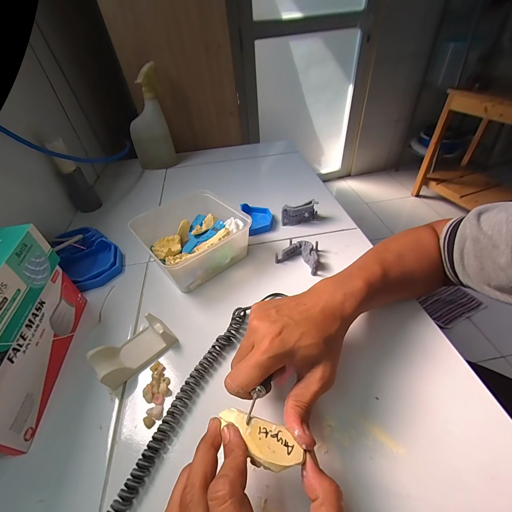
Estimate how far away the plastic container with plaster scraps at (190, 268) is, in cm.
46.2
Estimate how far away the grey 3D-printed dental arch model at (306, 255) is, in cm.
44.2
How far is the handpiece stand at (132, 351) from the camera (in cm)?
32.5
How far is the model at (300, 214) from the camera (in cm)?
51.2
